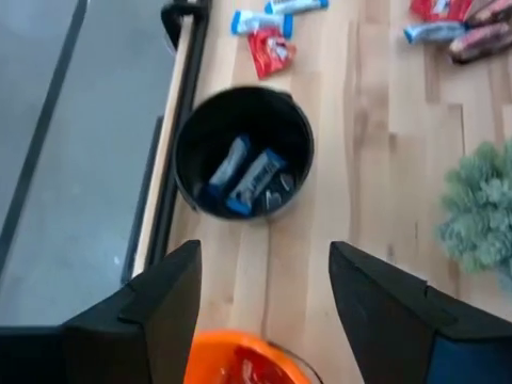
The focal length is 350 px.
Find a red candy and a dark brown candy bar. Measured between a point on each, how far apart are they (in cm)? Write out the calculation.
Red candy: pixel (271, 48), depth: about 49.7 cm
Dark brown candy bar: pixel (492, 38), depth: about 43.1 cm
Offset in the image plane: about 27.2 cm
Depth offset = 49.7 - 43.1 = 6.6 cm
Distance = sqrt(offset in the image plane^2 + depth offset^2) = sqrt(27.2^2 + 6.6^2) = 28.0 cm
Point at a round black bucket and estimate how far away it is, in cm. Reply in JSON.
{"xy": [257, 112], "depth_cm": 40.4}
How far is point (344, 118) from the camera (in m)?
0.462
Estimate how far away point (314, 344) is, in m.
0.393
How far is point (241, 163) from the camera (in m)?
0.448
